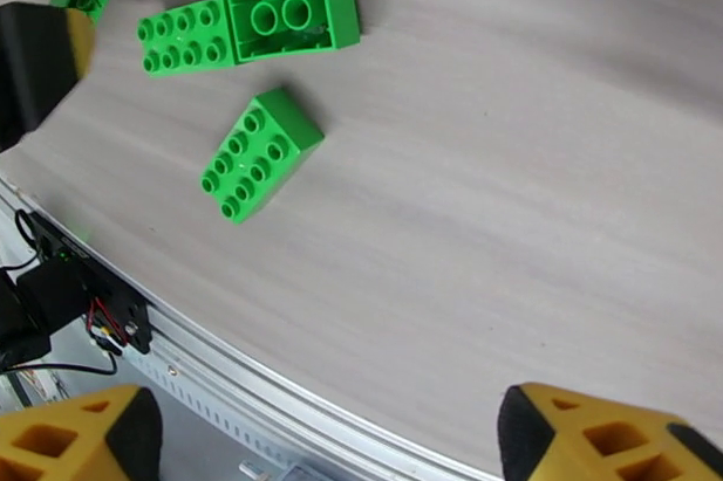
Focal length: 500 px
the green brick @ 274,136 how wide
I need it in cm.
3.2 centimetres
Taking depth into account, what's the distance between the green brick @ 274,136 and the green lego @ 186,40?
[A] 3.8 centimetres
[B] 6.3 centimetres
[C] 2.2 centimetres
B
